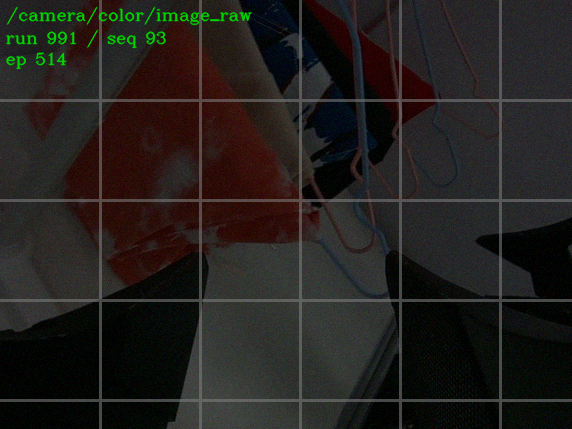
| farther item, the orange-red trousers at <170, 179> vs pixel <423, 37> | pixel <423, 37> |
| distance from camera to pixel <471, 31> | 58 cm |
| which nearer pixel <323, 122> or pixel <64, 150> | pixel <64, 150> |
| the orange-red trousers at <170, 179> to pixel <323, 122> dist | 19 cm |
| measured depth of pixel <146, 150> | 30 cm |
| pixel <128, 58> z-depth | 19 cm |
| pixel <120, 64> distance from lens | 19 cm |
